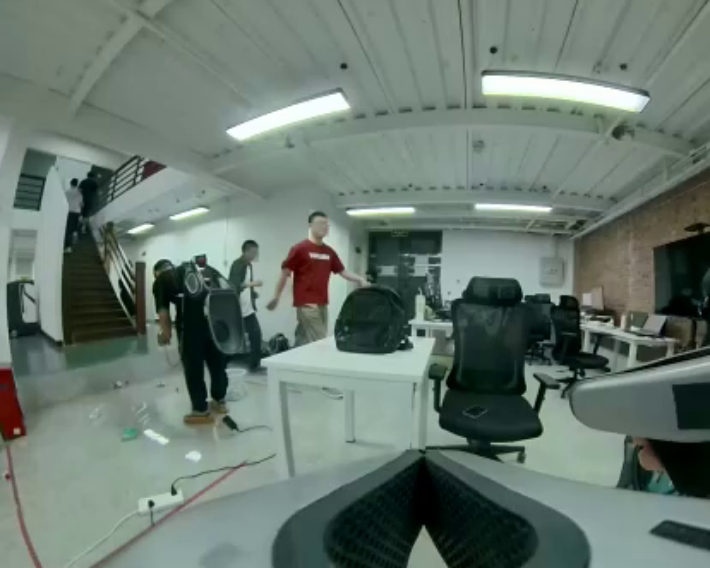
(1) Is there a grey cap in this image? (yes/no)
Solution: No.
